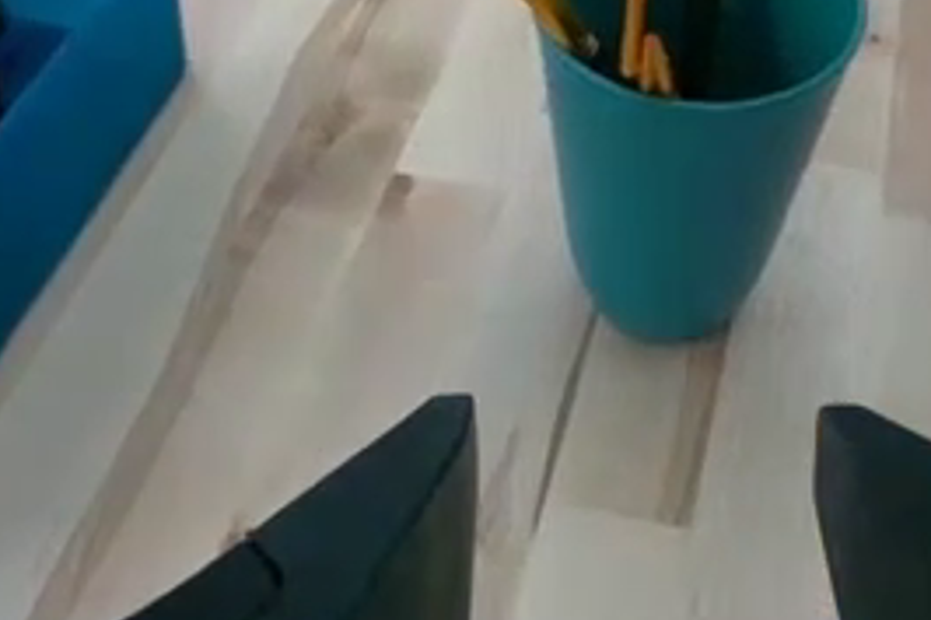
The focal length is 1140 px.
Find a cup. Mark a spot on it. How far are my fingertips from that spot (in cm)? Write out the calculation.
Where the fingertips would meet: at (649, 448), depth ~ 11.0 cm
Cup: at (680, 169), depth ~ 29.0 cm
Forward = object depth - fingertip depth = 29.0 - 11.0 = 18.0 cm
Right of the fingertips ~ 2.5 cm
Down from the fingertips ~ -3.9 cm
Straight-line distance = sqrt(forward**2 + right**2 + down**2) = sqrt(18.0**2 + 2.5**2 + (-3.9)**2) = 18.6 cm
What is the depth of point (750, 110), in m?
0.269
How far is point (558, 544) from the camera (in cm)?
32.9
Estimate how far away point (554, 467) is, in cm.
34.4
